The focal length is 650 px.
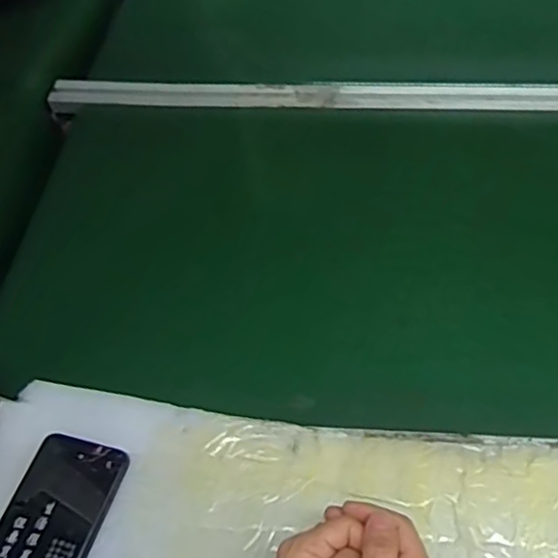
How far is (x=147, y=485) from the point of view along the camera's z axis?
541mm

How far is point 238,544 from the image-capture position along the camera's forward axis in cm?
50.3

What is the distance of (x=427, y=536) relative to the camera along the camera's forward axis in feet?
1.575

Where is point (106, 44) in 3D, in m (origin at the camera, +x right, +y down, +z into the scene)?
(-0.235, -0.328, 0.964)

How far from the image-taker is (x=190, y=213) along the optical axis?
0.715 metres

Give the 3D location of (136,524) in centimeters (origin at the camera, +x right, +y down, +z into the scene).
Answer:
(-10.9, 19.5, 52.5)

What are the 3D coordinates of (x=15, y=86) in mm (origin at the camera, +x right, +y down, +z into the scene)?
(-326, -242, 881)

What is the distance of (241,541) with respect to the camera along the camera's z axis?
0.504 meters

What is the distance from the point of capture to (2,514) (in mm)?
538

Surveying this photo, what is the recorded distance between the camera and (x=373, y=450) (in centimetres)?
52.7

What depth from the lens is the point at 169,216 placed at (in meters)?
0.712

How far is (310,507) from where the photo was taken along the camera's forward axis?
50.8 centimetres

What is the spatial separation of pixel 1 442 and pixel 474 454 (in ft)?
1.300
